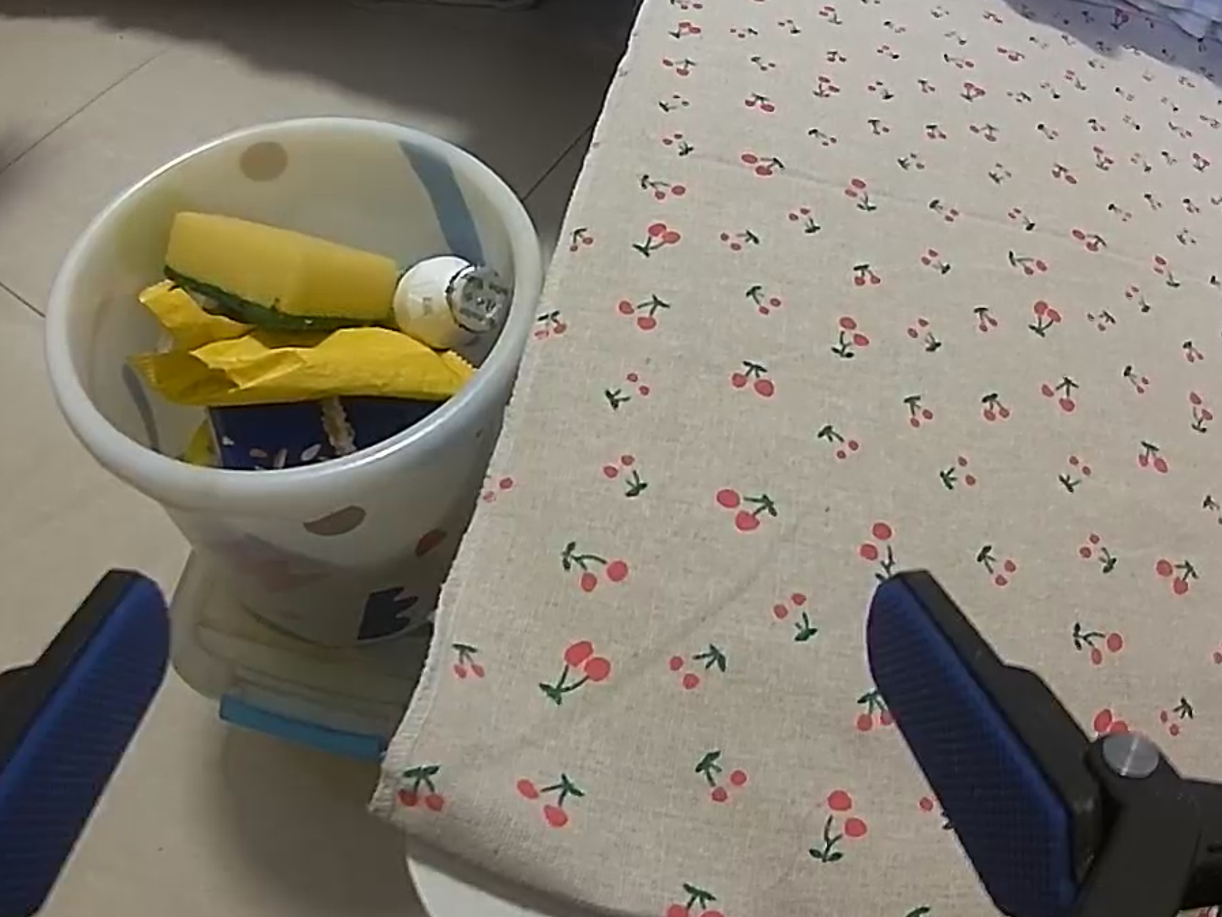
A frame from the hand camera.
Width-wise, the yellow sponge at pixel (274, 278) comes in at 37 mm.
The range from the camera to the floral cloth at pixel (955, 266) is 286 mm.
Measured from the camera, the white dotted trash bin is 284 mm away.
